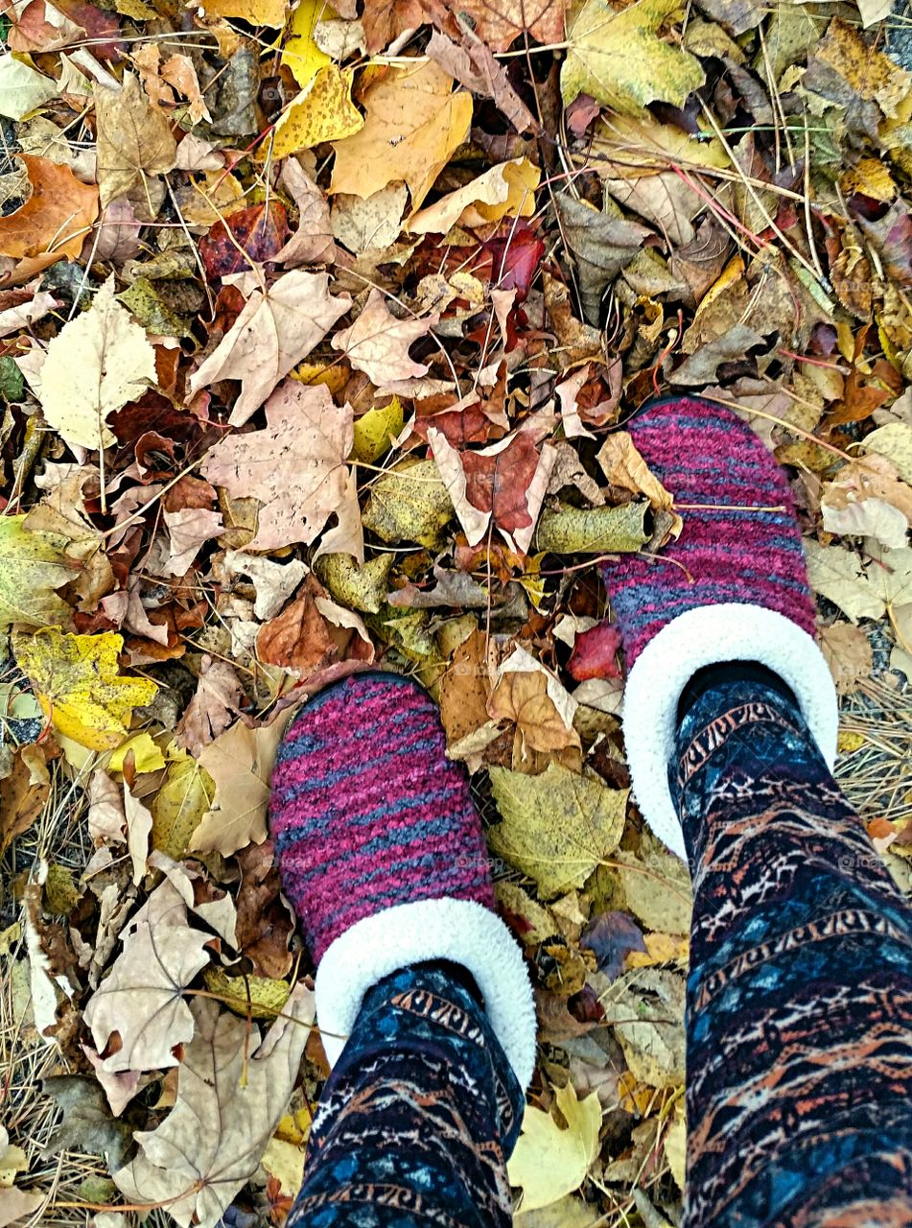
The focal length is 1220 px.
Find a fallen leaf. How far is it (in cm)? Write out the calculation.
Pixel: (149, 987)
Opposite edges: (124, 1069), (175, 889)
Apparent span = √((175 - 124)² + (1069 - 889)²) = 187 px
Physical span ≈ 10.2 cm
Depth = focal length × physical span / apparent span = 1220 × 10.2 / 187 = 66.5 cm
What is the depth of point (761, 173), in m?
0.669
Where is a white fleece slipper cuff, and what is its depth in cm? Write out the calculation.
Pixel: (684, 663)
Opposite edges: (627, 762), (797, 626)
Apparent span = √((797 - 627)² + (762 - 626)²) = 218 px
Physical span ≈ 11.7 cm
Depth = focal length × physical span / apparent span = 1220 × 11.7 / 218 = 65.5 cm
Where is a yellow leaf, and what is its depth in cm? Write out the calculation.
Pixel: (404, 132)
Opposite edges: (349, 193), (452, 78)
Apparent span = √((452 - 349)² + (193 - 78)²) = 154 px
Physical span ≈ 8.2 cm
Depth = focal length × physical span / apparent span = 1220 × 8.2 / 154 = 65.0 cm
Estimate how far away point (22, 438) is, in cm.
69.2
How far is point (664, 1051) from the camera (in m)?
0.700
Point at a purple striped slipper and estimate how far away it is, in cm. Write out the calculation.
Pixel: (713, 588)
Opposite edges: (683, 854), (723, 408)
Apparent span = √((723 - 683)² + (854 - 408)²) = 448 px
Physical span ≈ 25.3 cm
Depth = focal length × physical span / apparent span = 1220 × 25.3 / 448 = 68.9 cm
